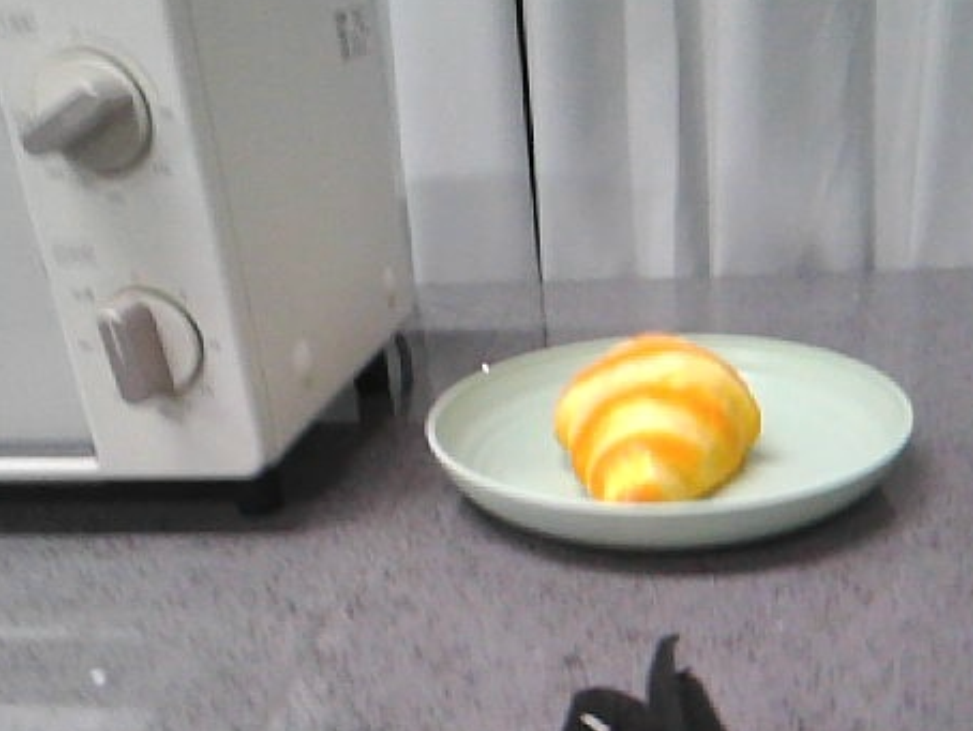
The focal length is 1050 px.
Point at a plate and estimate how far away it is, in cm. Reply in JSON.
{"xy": [834, 416], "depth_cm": 46.8}
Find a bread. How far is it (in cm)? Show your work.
Location: (659, 421)
Opposite edges: (579, 479), (732, 369)
Apparent span = √((732 − 579)² + (479 − 369)²) = 188 px
Real span ≈ 7.5 cm
Depth = focal length × real span ÷ apparent span = 1050 × 7.5 ÷ 188 = 41.9 cm
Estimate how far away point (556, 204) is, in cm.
74.3
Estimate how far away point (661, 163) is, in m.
0.722
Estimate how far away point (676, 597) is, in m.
0.352
